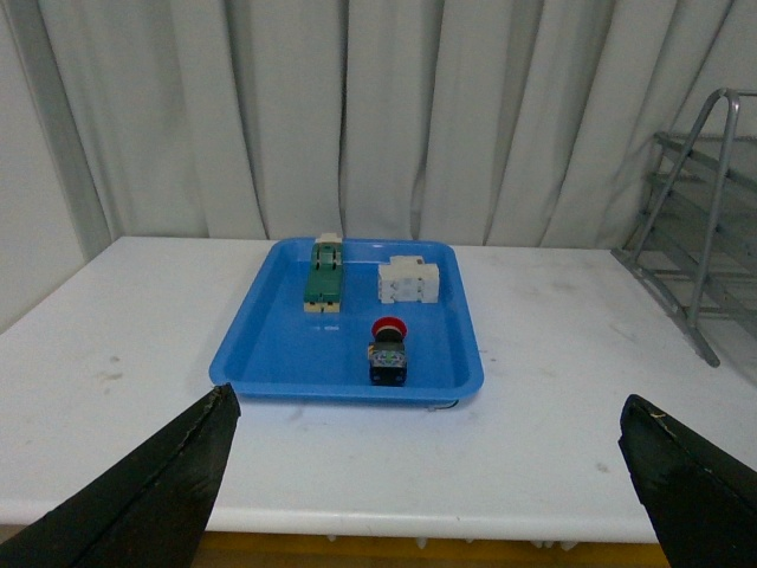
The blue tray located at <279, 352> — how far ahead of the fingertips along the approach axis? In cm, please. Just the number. 34.0
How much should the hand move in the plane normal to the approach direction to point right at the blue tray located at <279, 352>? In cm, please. left 11.7, then down 24.9
